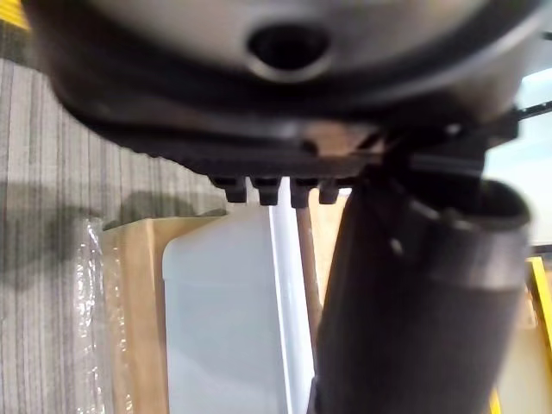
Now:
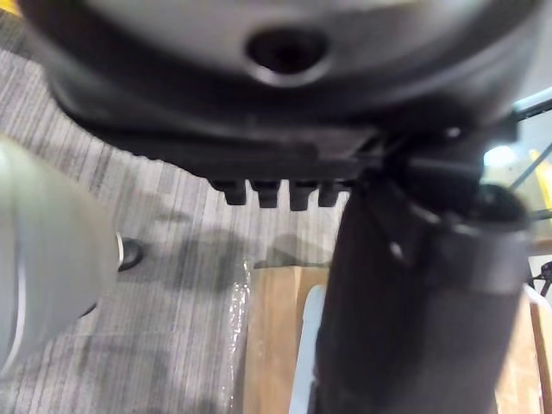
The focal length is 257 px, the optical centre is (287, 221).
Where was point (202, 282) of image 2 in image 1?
[23, 255]
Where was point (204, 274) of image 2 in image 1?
[25, 245]
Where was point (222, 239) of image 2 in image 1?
[47, 200]
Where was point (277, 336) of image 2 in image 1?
[137, 299]
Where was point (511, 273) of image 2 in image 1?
moved
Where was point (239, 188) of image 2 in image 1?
on the gripper
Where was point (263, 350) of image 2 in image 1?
[126, 316]
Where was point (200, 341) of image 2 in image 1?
[36, 323]
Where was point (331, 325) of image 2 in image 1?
on the gripper
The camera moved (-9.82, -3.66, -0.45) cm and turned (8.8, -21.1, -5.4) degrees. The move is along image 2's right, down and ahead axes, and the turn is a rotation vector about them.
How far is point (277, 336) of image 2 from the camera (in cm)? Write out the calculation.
Same point in image 1: (137, 299)
Lens distortion: small
Corrected for the turn = (137, 299) rotated by (-8.8, 21.1, 5.4) degrees = (234, 321)
Shift in x = 234 - 277 = -43 px
Pixels from centre = 234 - 287 = -53 px
Depth = (focal length * move right - pixels from centre * move ahead) / shift = (257 * (-9.82) - (-53) * (-0.45)) / (-43) = (-2523.74 - 23.85) / (-43) = -2547.59 / (-43) = 59.2 cm
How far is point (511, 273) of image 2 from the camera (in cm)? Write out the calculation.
Same point in image 1: it moved, so can't triangulate
Estimated depth: about 4.2 cm
